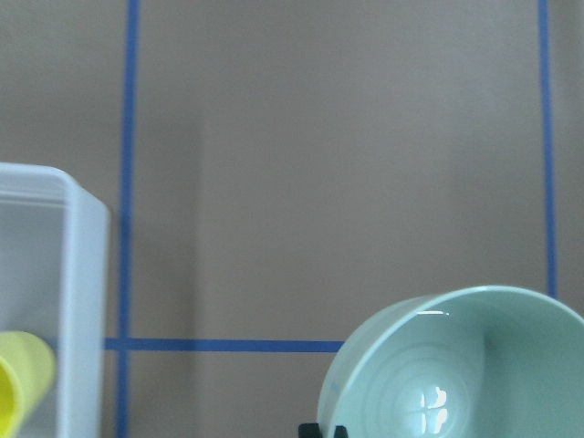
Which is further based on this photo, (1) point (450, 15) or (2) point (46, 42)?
(1) point (450, 15)

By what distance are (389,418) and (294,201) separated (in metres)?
0.219

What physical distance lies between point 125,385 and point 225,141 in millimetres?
228

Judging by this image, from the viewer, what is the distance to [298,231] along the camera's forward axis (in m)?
0.388

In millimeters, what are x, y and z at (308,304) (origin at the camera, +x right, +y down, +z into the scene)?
(15, 75, 385)

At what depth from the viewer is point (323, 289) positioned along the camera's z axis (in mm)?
388

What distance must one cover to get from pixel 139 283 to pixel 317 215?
0.549 feet

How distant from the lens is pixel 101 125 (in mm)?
370

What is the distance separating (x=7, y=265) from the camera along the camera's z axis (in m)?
0.353

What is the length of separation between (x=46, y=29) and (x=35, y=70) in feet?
0.126

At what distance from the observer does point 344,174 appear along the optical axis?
39.7cm

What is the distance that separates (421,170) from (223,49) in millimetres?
217

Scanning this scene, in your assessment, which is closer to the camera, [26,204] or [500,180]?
[26,204]

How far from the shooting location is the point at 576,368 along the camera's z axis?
0.604 feet

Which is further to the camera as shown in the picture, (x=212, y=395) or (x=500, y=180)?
(x=500, y=180)

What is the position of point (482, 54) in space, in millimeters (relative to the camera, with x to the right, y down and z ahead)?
(190, -167, 424)

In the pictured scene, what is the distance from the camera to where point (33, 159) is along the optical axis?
0.361m

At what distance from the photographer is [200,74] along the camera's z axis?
38.4 cm

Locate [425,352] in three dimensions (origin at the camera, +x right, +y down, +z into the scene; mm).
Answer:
(67, 66, 212)

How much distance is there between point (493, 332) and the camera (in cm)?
20.7

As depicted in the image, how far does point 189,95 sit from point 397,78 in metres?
0.198
